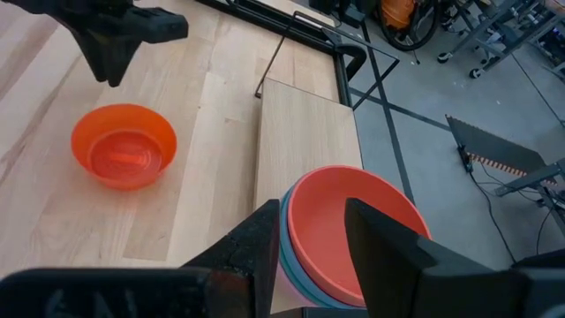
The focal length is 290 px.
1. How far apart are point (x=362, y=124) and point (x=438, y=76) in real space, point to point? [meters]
1.63
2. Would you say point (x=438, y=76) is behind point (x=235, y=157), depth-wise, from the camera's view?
Yes.
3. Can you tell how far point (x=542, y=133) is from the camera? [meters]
3.42
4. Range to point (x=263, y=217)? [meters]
0.09
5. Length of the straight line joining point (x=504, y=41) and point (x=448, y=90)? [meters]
1.20
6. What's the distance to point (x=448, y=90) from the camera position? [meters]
3.00
